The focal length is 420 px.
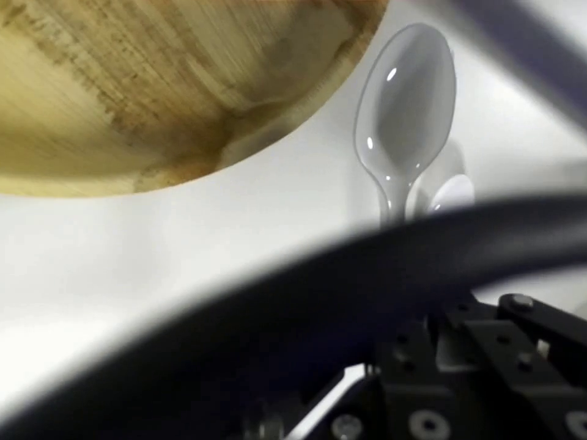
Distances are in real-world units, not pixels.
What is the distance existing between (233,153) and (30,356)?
0.401ft

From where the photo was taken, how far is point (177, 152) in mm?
165

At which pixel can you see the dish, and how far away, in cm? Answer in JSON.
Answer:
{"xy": [98, 91], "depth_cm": 16.4}

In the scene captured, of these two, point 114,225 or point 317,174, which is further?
point 317,174

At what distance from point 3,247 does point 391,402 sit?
16.2 centimetres

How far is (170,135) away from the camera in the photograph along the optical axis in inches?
6.70

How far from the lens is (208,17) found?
0.564ft

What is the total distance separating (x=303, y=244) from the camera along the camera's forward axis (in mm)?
220

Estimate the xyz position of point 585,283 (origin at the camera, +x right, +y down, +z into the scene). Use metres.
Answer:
(0.235, 0.051, 0.327)

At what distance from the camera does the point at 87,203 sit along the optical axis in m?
0.177

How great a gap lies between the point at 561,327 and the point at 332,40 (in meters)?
0.139

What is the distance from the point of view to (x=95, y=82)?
0.163 m

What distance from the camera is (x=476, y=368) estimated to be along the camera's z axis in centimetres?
9.2

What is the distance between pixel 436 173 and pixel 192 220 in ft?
0.465

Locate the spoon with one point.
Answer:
(405, 116)

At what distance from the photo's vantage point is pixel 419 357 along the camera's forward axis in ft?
0.289

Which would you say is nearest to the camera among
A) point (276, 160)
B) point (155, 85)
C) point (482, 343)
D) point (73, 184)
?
point (482, 343)

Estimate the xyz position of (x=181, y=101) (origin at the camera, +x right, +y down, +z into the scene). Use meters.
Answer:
(-0.046, -0.049, 0.174)
